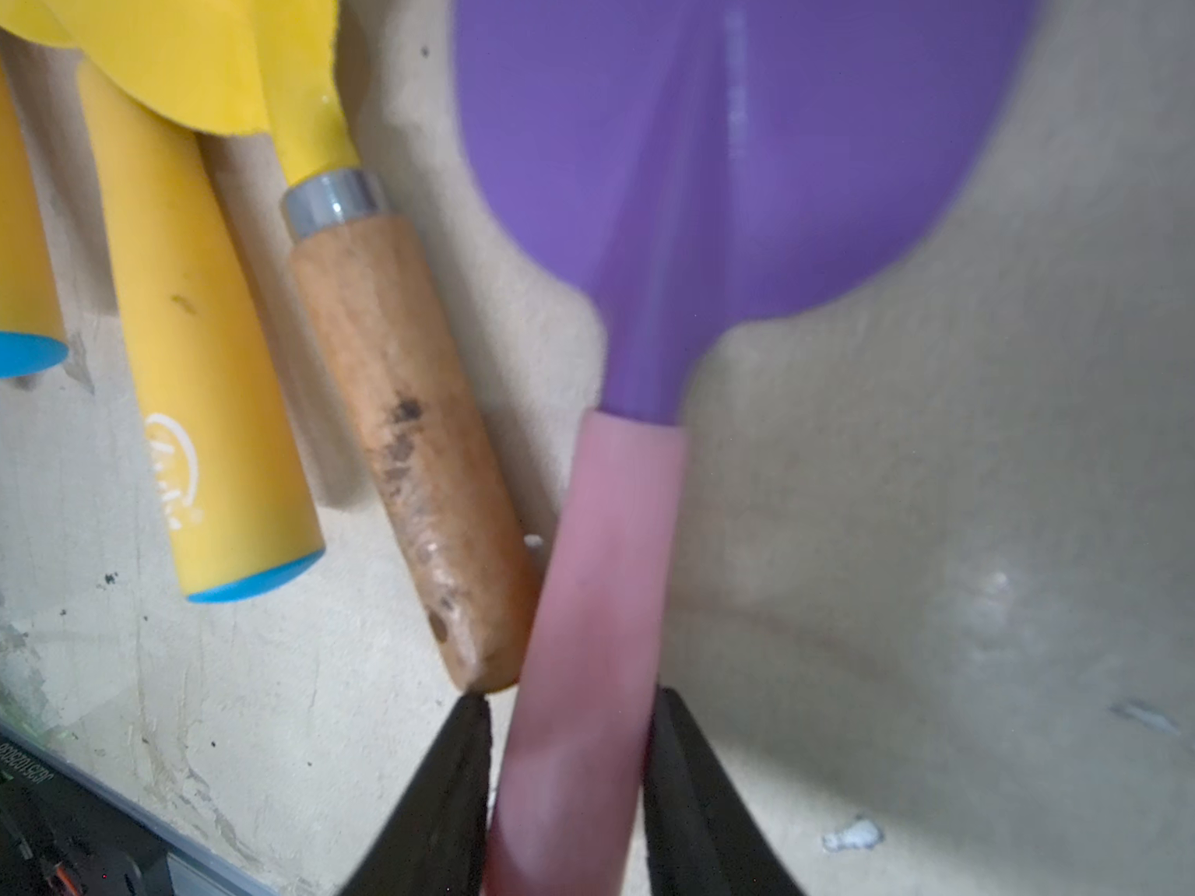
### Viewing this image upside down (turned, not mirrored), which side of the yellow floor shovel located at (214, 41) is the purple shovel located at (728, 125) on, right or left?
Left

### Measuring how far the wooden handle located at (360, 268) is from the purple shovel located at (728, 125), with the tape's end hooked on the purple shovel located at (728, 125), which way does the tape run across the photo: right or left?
Left

